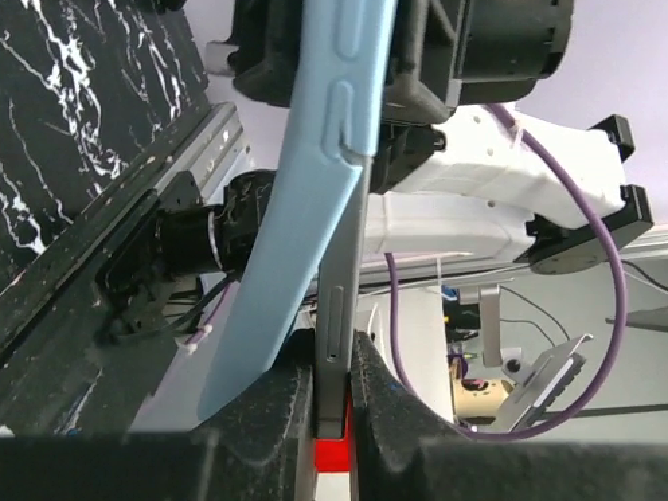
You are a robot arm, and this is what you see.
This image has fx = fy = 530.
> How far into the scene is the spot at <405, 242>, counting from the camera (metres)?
Depth: 0.449 m.
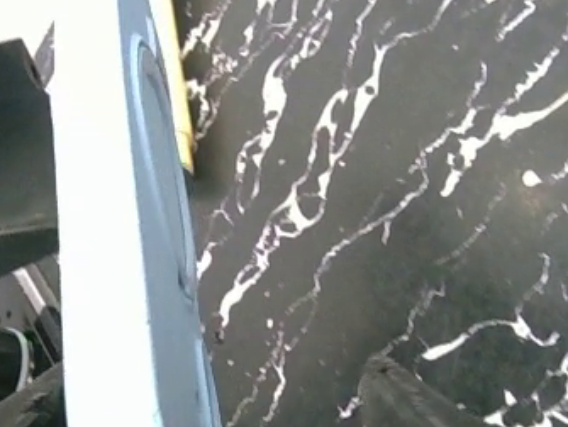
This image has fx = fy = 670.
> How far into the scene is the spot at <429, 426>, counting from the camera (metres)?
Depth: 0.101 m.
